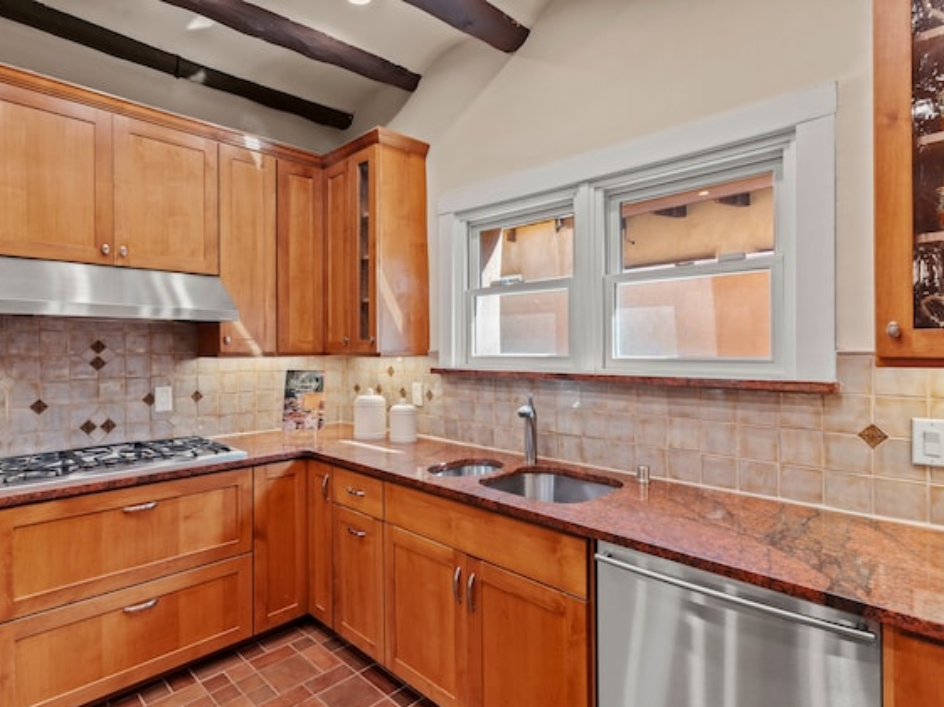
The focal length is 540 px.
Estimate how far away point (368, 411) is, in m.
2.879
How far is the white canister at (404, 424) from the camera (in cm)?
273.0
